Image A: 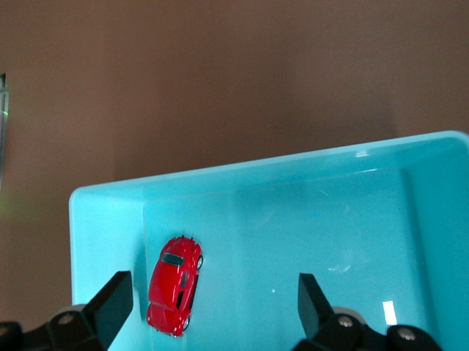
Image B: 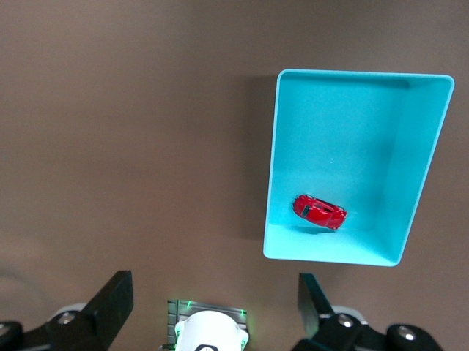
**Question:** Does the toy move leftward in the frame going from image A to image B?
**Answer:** No

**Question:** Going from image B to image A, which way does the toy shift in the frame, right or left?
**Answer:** Left

